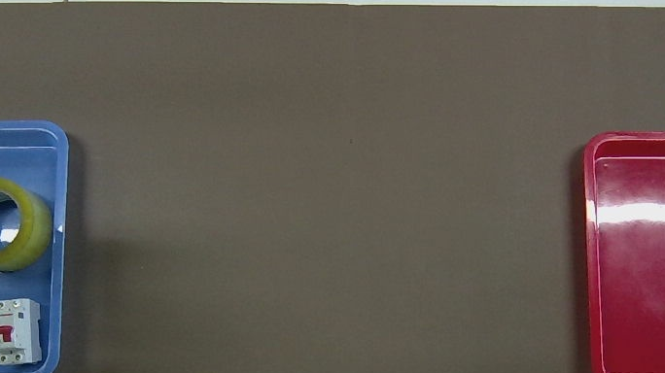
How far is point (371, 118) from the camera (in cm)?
88.4
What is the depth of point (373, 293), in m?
0.85
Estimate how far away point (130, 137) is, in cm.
88.2
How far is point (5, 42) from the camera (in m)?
0.89
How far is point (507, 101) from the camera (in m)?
0.88
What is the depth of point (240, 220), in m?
0.87
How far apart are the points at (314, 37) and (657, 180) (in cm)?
49.0
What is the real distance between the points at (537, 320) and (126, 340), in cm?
52.4
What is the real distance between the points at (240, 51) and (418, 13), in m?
0.24
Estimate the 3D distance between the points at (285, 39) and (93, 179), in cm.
31.5
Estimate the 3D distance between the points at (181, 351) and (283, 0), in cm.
48.9
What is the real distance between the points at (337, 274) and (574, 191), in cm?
32.7
